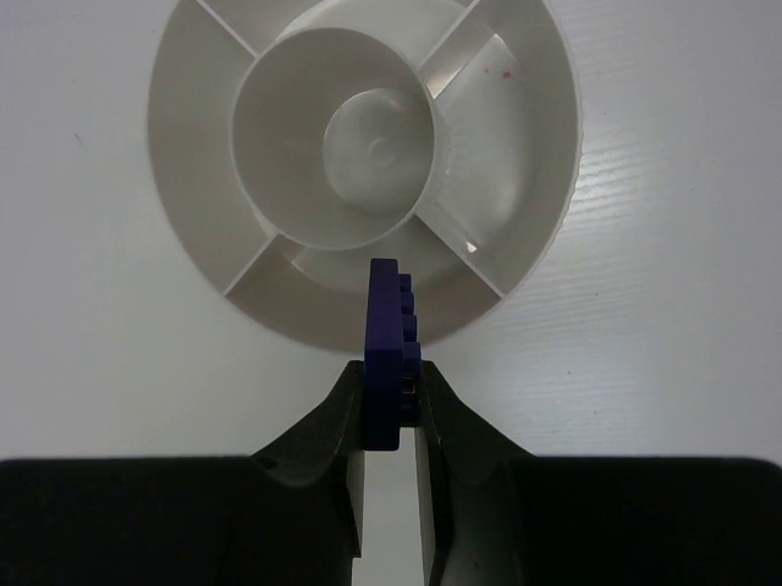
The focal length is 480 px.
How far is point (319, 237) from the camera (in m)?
0.153
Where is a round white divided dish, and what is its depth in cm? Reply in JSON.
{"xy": [332, 134], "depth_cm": 22.8}
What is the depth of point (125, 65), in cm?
25.5
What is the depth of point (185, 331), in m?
0.290
